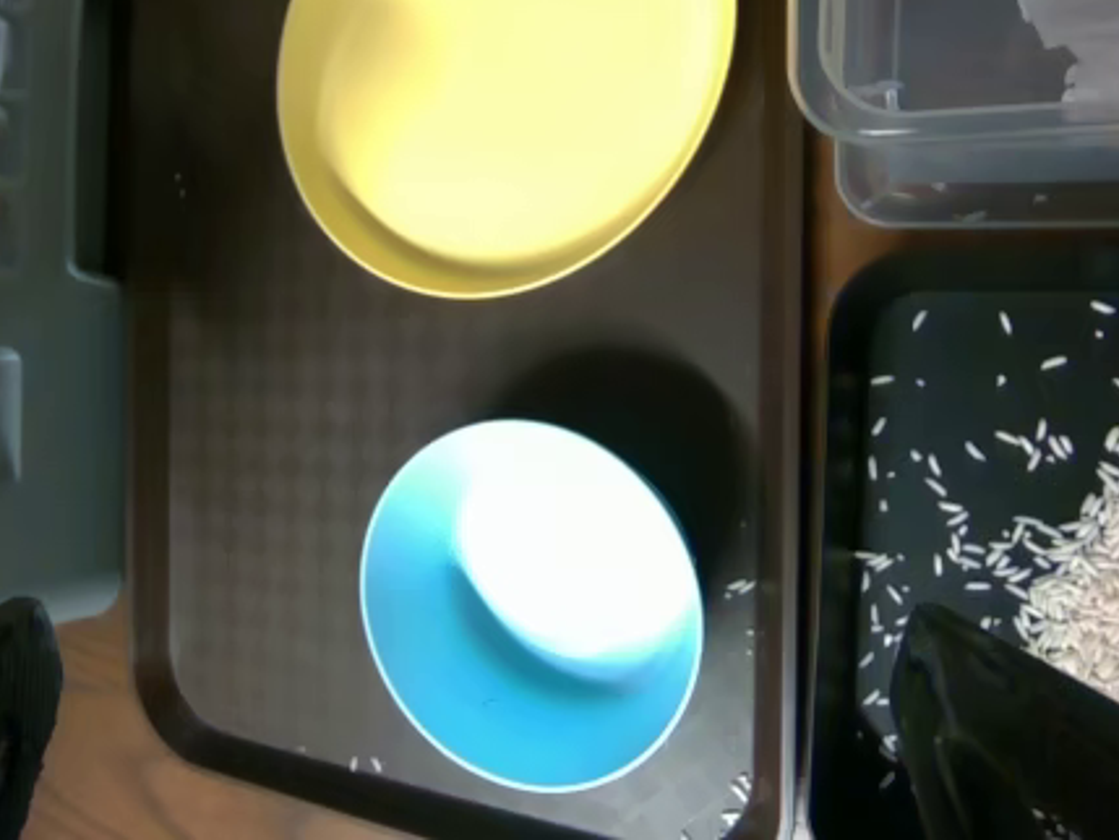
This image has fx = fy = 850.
**Question:** Which direction in the image, down or up, should the light blue bowl located at (543, 713) be moved toward the yellow plate located at (509, 35)?
**Answer:** up

**Question:** Is a finger opening of 200 millimeters too small for the light blue bowl located at (543, 713)? Answer yes or no.
**Answer:** No

